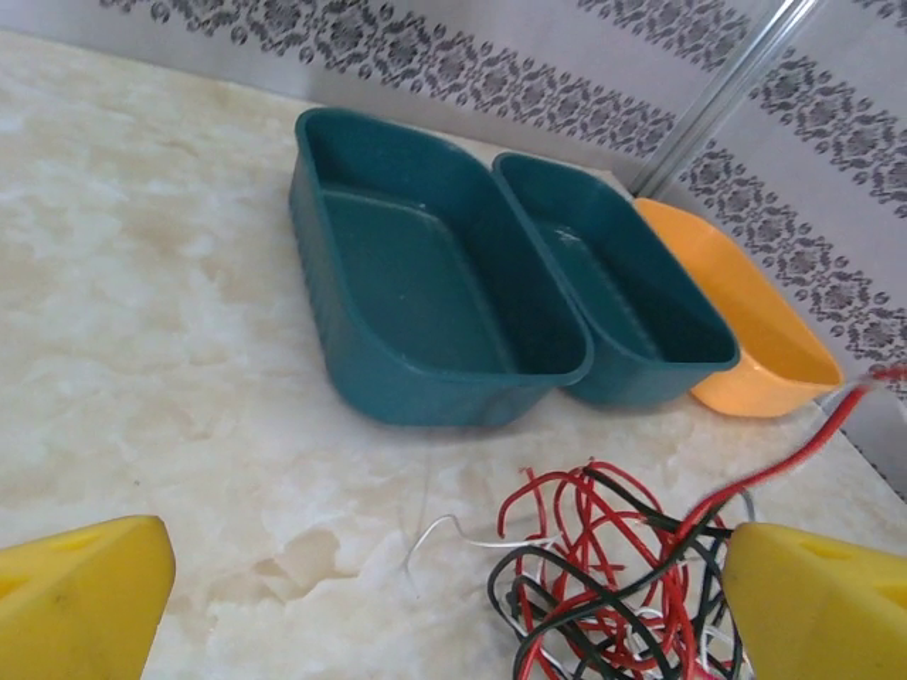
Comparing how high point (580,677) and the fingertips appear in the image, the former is lower.
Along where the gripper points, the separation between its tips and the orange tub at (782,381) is 31.5 cm.
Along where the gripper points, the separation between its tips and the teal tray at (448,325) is 29.0 cm.
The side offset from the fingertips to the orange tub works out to 26.6 cm to the right.
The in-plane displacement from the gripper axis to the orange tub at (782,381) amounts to 26.6 cm to the right and 14.7 cm down.
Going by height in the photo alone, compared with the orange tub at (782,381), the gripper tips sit lower.
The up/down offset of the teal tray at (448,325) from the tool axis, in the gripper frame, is 8.8 cm down.
